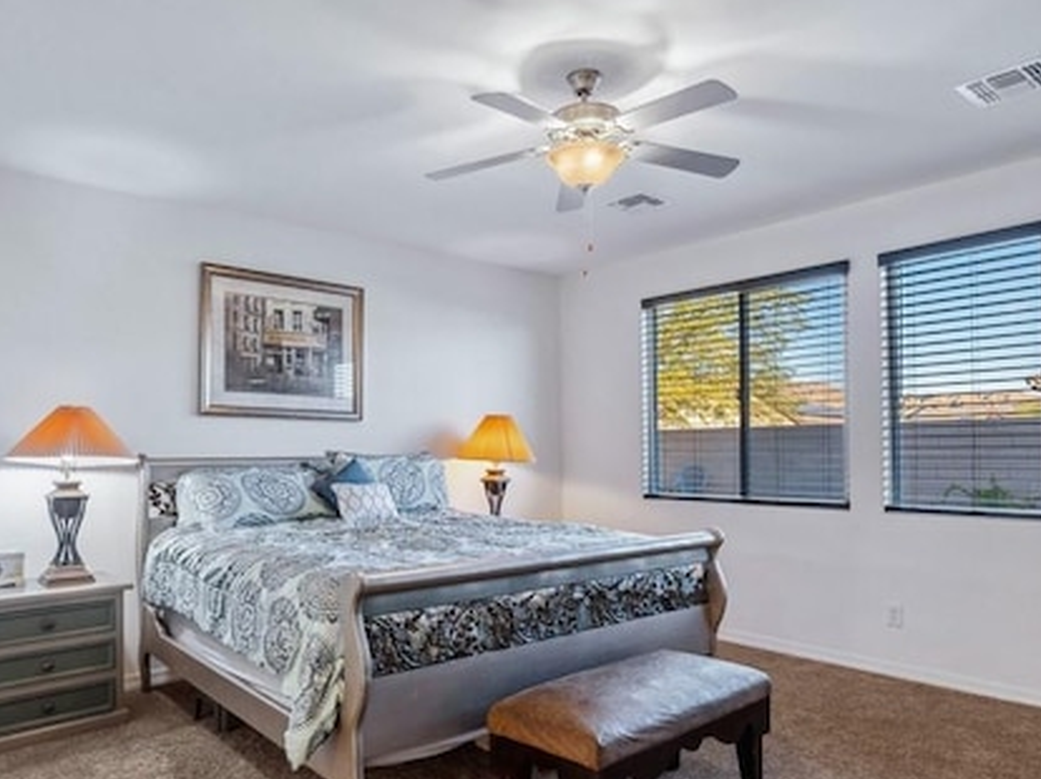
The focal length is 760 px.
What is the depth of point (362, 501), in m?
4.074
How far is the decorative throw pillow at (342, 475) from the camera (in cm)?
425.4
